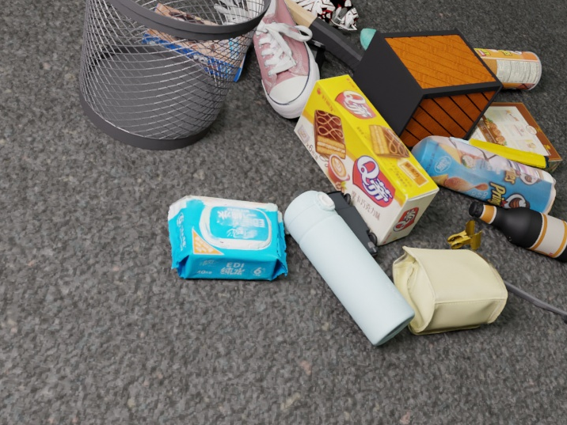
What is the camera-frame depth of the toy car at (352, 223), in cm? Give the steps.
Opposite edges: (334, 191), (376, 256)
Real size across the view: about 10.5 cm
Apparent size = sqrt((376 - 334)^2 + (256 - 191)^2) = 77 px
Focal length: about 730 px
Depth = focal length * real size / apparent size = 730 * 10.5 / 77 = 99.5 cm
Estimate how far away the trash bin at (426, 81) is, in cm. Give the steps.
Opposite edges: (356, 82), (501, 82)
Real size across the view: about 23.4 cm
Apparent size = 501 - 356 = 145 px
Depth = focal length * real size / apparent size = 730 * 23.4 / 145 = 117.8 cm
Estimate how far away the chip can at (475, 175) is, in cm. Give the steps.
Opposite edges: (411, 149), (554, 201)
Real size across the view: about 23.8 cm
Apparent size = sqrt((554 - 411)^2 + (201 - 149)^2) = 152 px
Depth = focal length * real size / apparent size = 730 * 23.8 / 152 = 114.3 cm
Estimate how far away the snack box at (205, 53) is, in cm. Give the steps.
Opposite edges: (146, 30), (242, 71)
Real size across the view: about 16.0 cm
Apparent size = sqrt((242 - 146)^2 + (71 - 30)^2) = 104 px
Depth = focal length * real size / apparent size = 730 * 16.0 / 104 = 112.3 cm
